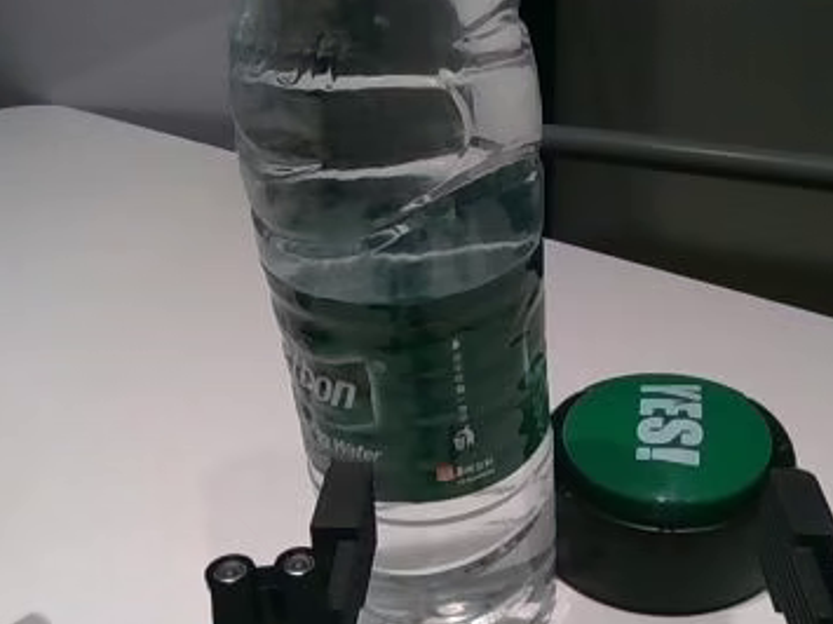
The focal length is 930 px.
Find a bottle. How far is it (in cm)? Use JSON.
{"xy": [385, 80], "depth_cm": 16.4}
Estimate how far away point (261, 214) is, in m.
0.18
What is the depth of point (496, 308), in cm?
19.3
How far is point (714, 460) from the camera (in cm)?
26.7
